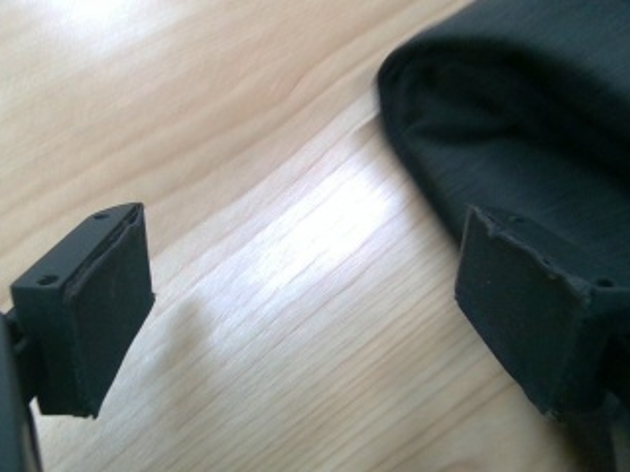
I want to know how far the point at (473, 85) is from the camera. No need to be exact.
13 centimeters
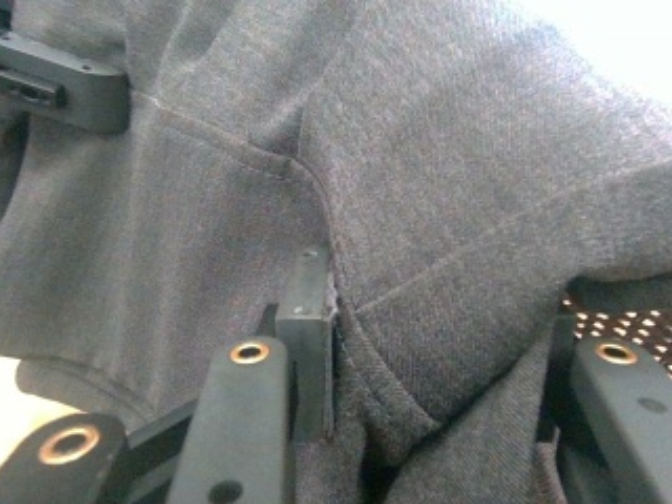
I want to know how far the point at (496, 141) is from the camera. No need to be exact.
8 centimeters
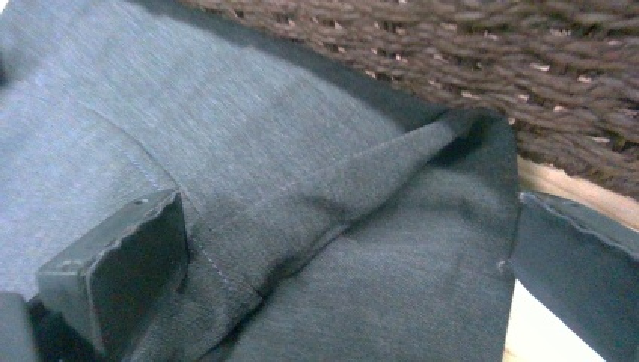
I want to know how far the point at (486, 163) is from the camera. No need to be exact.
9 centimeters
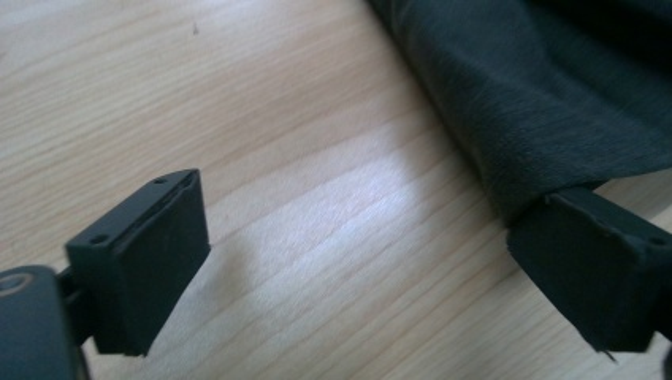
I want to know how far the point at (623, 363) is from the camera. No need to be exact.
11 centimeters
